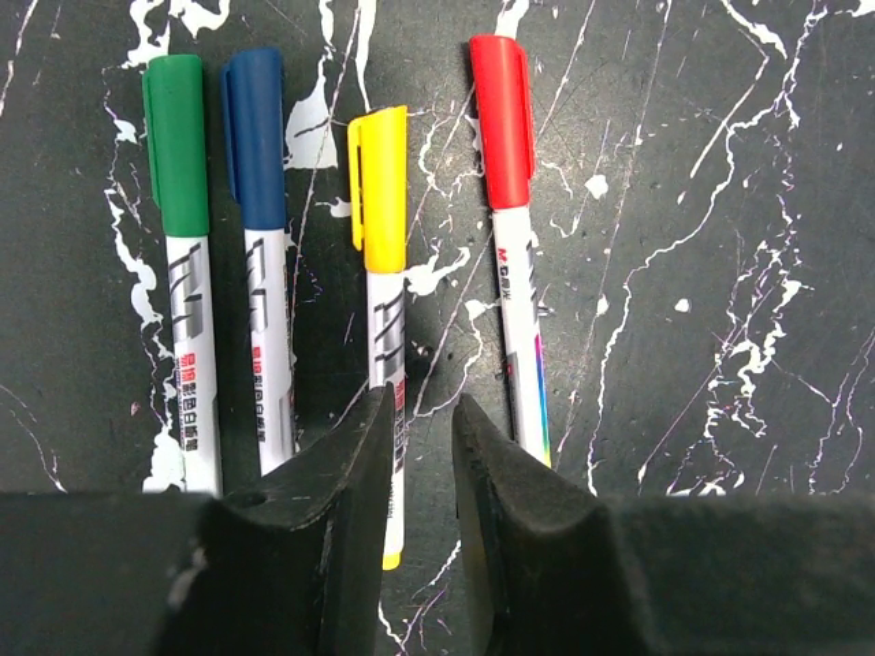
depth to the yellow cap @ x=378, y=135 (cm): 13
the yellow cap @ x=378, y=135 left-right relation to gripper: left
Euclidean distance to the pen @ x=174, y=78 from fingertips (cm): 10
